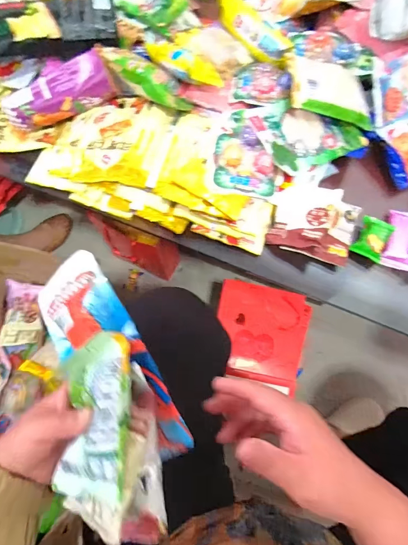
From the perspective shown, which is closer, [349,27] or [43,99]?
[43,99]

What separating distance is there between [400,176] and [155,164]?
0.38m

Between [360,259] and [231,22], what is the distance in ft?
1.48

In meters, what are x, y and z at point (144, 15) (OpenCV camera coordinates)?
(-0.103, -0.447, 0.564)

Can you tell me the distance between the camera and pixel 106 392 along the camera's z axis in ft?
0.88

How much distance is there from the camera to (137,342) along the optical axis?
0.29m

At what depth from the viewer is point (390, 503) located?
0.28 metres

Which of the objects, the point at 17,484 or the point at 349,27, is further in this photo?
the point at 349,27

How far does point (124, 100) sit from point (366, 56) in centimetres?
41.0

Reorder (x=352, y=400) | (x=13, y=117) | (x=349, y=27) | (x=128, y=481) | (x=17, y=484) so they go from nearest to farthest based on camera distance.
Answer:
(x=128, y=481)
(x=17, y=484)
(x=13, y=117)
(x=349, y=27)
(x=352, y=400)

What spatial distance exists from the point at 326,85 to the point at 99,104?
0.35m

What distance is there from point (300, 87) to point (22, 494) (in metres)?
0.59

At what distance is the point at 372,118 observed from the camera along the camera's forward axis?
538 millimetres

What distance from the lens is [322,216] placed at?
1.484ft

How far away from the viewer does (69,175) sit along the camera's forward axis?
0.49 m

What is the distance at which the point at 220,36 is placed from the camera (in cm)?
54.1

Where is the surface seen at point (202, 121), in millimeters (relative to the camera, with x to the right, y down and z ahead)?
(-3, -235, 506)

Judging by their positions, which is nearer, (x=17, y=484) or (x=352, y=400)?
(x=17, y=484)

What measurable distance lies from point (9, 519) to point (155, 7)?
74.9 centimetres

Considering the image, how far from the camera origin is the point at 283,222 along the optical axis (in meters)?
0.46

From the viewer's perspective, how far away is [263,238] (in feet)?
1.56

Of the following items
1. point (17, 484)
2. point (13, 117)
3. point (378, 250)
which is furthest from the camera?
point (13, 117)

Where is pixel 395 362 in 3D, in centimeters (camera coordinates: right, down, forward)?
(50.5, 23.7, 87.2)
